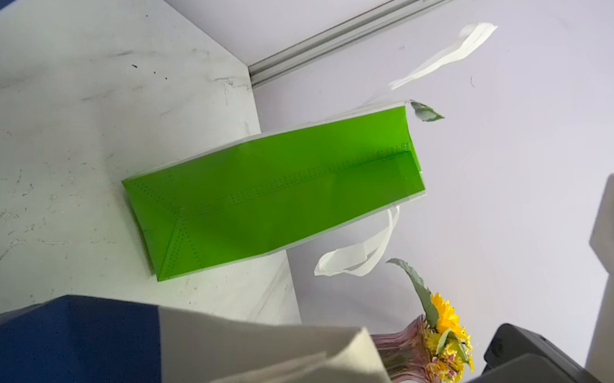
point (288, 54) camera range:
0.775 meters
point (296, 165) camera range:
0.352 meters
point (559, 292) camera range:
0.589 meters
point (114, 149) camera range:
0.402 meters
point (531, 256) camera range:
0.608 meters
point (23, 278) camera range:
0.290 meters
